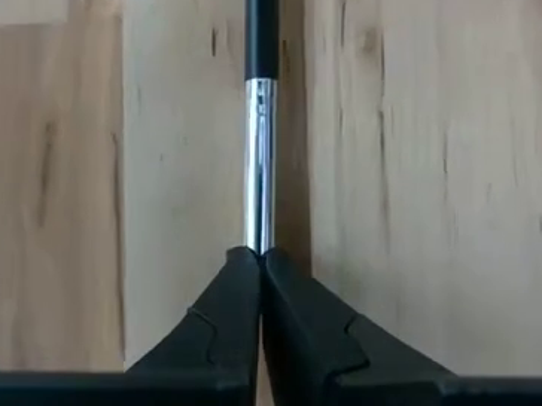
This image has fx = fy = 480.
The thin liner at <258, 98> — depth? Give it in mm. around 110 mm
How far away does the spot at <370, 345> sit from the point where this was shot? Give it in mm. around 67 mm
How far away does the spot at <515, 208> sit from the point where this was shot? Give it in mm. around 115 mm
